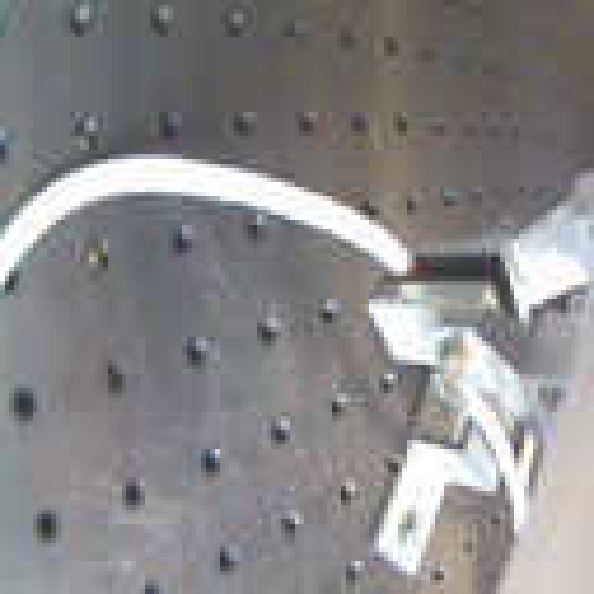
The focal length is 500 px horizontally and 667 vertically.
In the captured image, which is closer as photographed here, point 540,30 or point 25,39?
point 25,39

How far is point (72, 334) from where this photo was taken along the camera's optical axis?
0.121 meters

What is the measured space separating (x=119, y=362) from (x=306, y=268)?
0.219 ft

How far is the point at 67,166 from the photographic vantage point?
0.121 m

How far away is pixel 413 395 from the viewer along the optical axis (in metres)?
0.198

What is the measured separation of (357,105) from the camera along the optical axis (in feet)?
0.598

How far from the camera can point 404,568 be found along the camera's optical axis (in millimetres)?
192

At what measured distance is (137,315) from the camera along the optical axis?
0.132 meters

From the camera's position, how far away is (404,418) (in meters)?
0.194

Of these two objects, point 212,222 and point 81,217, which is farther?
point 212,222

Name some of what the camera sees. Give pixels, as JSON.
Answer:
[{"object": "cable", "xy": [161, 180]}]

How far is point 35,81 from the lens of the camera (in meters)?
0.115

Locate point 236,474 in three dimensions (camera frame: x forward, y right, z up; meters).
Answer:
(0.148, -0.019, -0.041)

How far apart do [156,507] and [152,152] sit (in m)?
0.076

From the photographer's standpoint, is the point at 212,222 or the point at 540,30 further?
the point at 540,30

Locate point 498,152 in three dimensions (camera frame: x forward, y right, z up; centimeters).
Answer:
(24.3, 10.5, 5.7)

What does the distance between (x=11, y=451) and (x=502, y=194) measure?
237mm

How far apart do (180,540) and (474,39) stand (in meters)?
0.221
